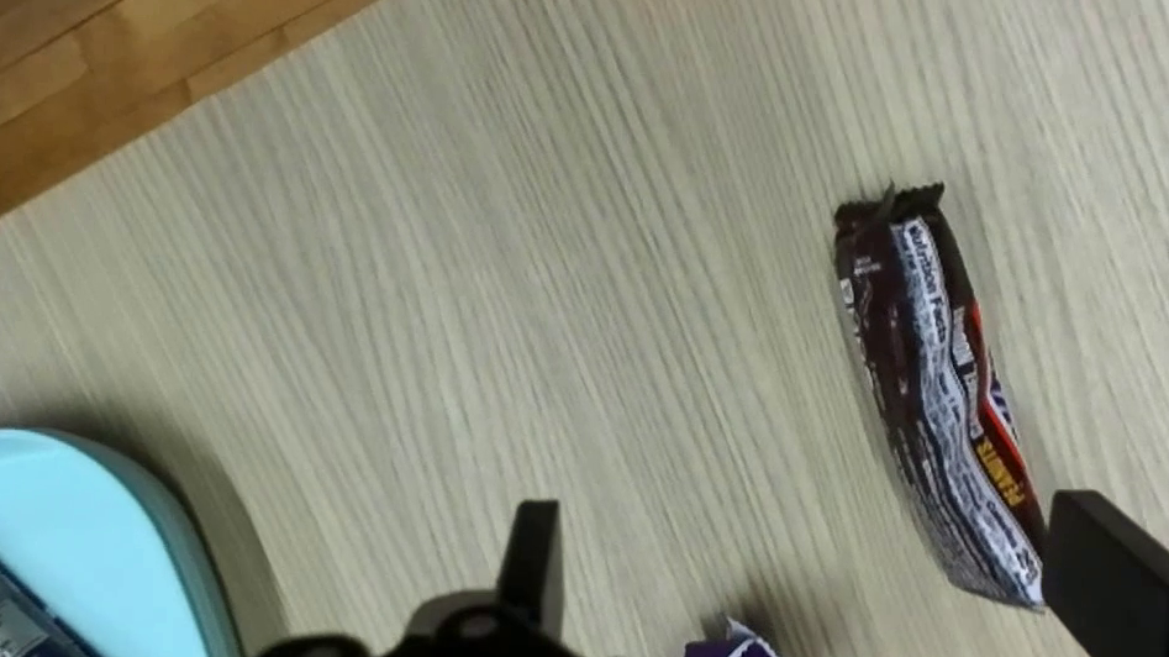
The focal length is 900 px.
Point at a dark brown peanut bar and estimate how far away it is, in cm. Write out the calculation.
Pixel: (937, 404)
Opposite edges: (876, 198), (997, 602)
Span in the image = √((997 - 876)² + (602 - 198)²) = 422 px
True span ≈ 11.8 cm
Depth = focal length · true span / span in the image = 900 · 11.8 / 422 = 25.2 cm
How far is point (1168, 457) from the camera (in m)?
0.265
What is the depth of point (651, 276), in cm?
29.0
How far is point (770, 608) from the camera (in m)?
0.304
